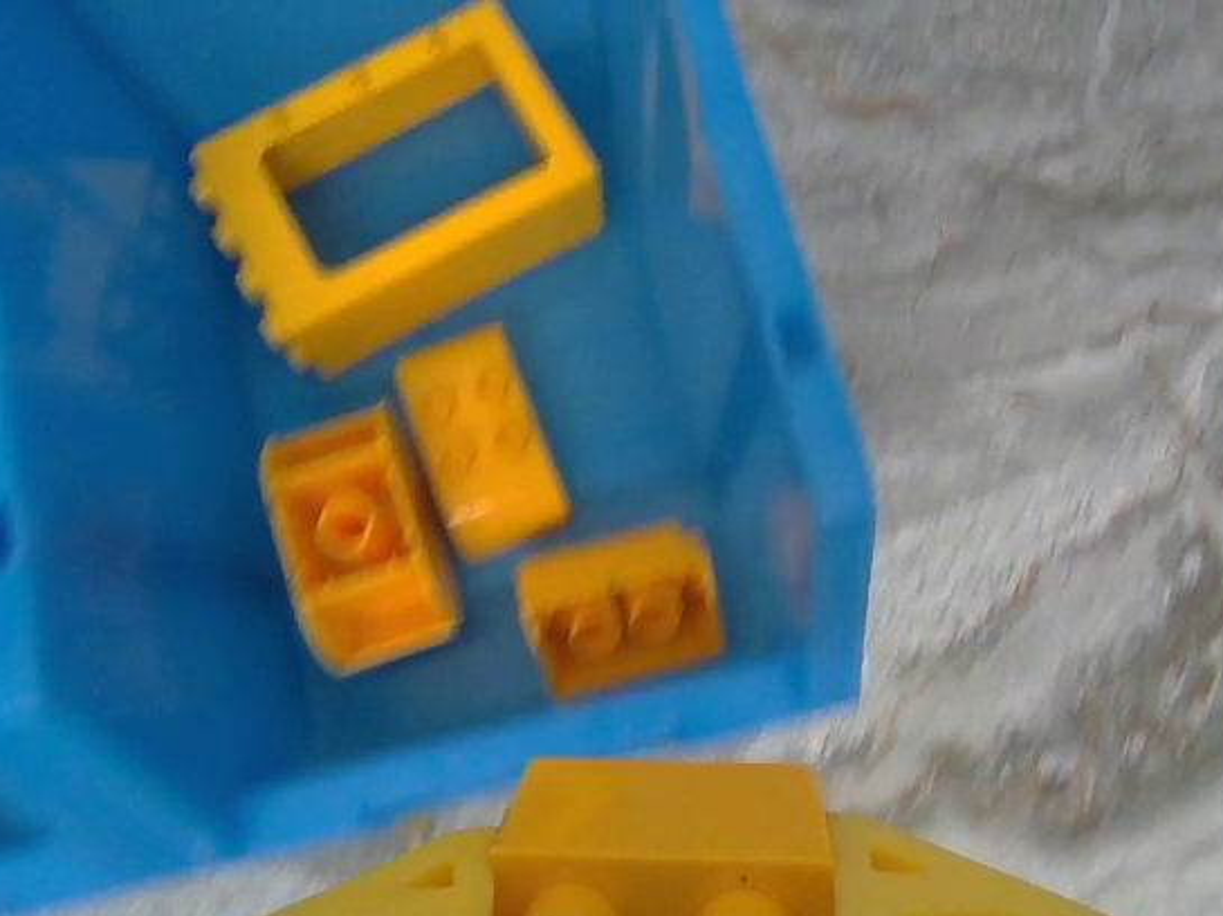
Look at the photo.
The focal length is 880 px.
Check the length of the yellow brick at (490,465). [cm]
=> 6.0 cm.
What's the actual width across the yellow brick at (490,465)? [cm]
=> 3.3 cm.
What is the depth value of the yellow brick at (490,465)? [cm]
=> 23.9 cm.
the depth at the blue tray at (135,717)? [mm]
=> 162 mm.
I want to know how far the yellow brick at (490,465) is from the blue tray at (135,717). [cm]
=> 10.7 cm.
